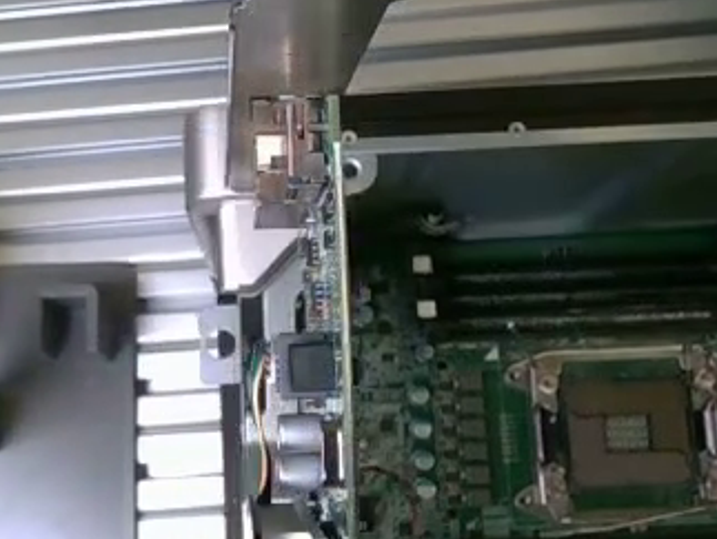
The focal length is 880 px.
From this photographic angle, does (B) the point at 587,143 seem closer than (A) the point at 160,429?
Yes

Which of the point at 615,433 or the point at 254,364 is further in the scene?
the point at 615,433

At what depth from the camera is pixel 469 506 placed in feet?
1.268

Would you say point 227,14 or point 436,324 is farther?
point 227,14

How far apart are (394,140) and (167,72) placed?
0.723ft

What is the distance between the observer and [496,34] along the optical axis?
46.6 centimetres

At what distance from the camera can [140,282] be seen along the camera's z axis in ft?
1.373

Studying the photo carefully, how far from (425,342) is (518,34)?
0.173 m

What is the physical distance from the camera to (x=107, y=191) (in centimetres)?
43.0

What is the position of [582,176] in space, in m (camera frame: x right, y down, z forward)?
(0.077, -0.032, 0.323)

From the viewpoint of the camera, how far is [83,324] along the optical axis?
39.8 centimetres

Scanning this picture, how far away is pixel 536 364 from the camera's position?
1.327ft

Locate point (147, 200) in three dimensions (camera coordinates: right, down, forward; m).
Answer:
(-0.105, -0.035, 0.430)

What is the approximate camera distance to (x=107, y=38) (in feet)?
1.470

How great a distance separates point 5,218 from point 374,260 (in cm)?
18.5

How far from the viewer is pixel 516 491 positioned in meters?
0.393

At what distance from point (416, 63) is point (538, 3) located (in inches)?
2.80

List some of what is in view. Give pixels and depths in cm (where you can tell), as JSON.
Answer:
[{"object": "motherboard", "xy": [635, 520], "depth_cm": 39.3}, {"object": "gpu", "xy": [307, 307]}]
